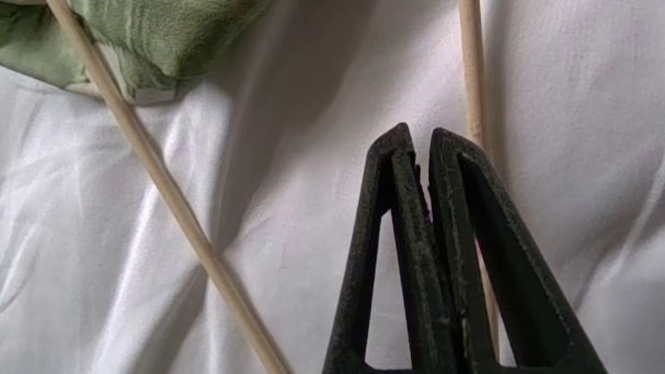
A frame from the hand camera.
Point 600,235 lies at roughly 14.2 cm from the camera.
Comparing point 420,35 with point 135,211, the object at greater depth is point 135,211.
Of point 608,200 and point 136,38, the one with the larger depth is point 136,38.
